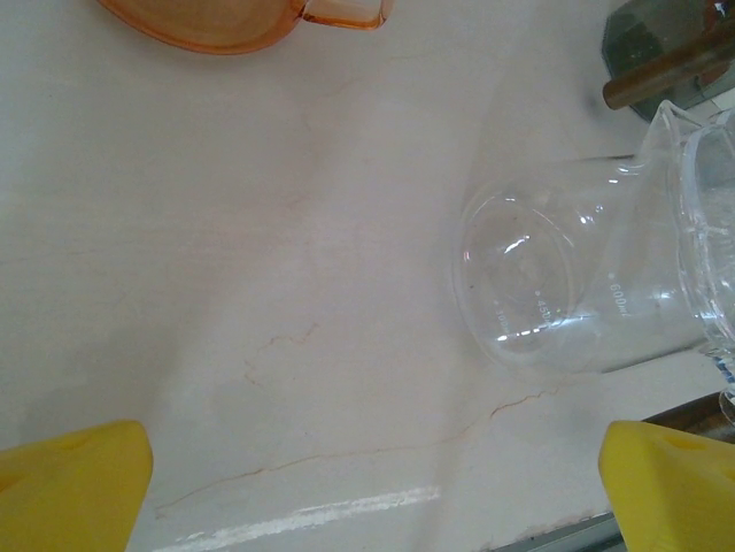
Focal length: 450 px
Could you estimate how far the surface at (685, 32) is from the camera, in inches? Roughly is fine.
11 in
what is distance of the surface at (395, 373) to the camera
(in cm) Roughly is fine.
21 cm
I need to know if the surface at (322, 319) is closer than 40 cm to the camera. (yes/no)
yes
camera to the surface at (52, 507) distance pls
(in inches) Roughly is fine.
3 in
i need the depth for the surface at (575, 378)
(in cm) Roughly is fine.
26 cm
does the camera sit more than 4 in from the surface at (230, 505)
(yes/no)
yes
